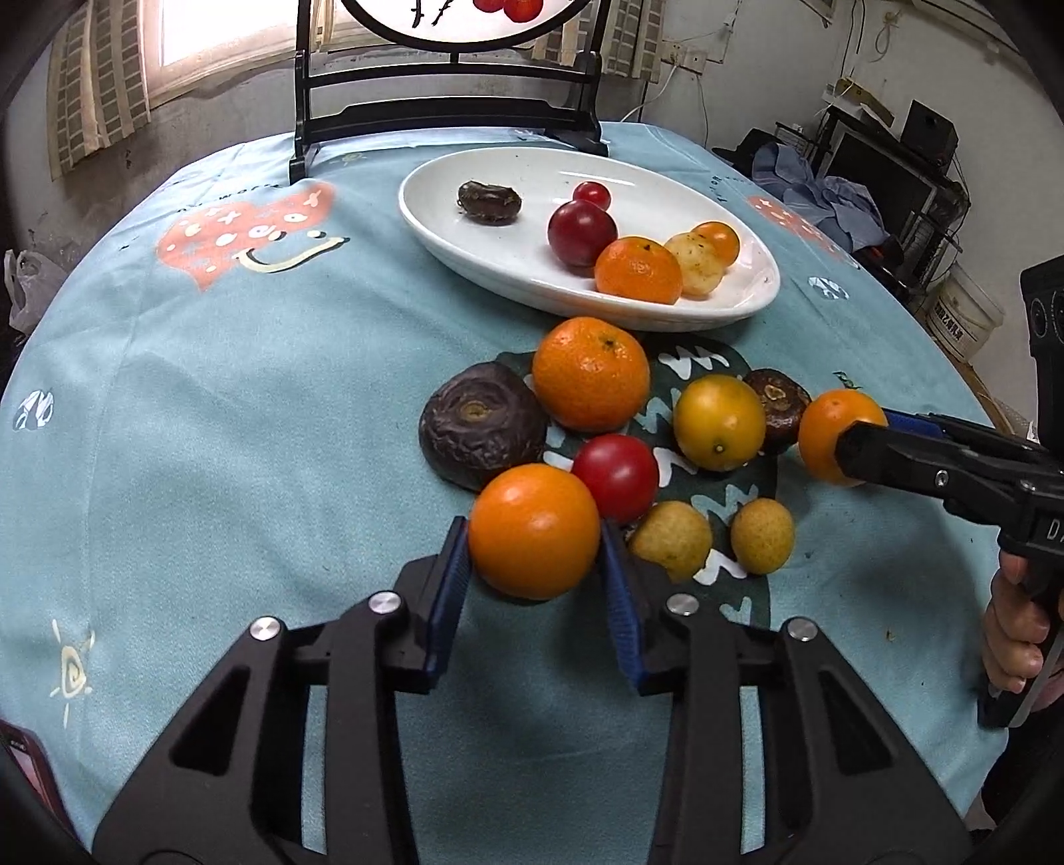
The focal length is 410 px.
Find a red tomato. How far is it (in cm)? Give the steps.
Location: (618, 476)
Edge pixels: (594, 437), (646, 512)
Size in pixels = √((646 - 594)² + (512 - 437)²) = 91 px
True size ≈ 2.9 cm
Depth = focal length · true size / size in pixels = 410 · 2.9 / 91 = 13.1 cm
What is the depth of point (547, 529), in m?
0.100
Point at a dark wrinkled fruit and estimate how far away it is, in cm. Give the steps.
Location: (481, 433)
Edge pixels: (423, 454), (535, 398)
Size in pixels = √((535 - 423)² + (454 - 398)²) = 125 px
True size ≈ 4.3 cm
Depth = focal length · true size / size in pixels = 410 · 4.3 / 125 = 14.1 cm
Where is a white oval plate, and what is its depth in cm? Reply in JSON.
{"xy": [466, 226], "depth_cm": 24.2}
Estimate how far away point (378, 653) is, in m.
0.062
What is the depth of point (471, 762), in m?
0.083
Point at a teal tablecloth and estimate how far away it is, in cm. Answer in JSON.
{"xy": [199, 433], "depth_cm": 12.8}
